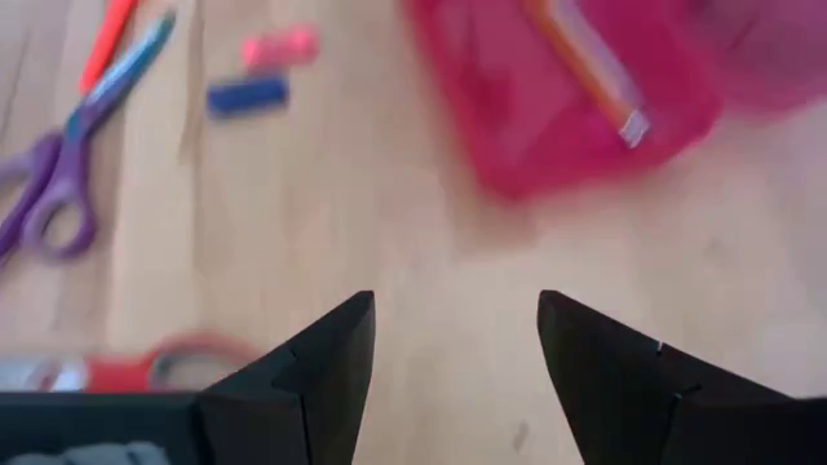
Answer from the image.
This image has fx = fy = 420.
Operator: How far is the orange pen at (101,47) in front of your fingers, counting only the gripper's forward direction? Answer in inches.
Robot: About 8.1 in
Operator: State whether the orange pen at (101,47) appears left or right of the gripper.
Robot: Left
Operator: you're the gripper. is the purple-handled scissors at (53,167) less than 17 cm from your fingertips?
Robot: Nope
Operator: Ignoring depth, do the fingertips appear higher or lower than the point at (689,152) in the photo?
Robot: Lower
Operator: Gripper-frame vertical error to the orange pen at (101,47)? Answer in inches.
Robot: Up by 3.0 in
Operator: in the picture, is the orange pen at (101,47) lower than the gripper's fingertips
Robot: Nope
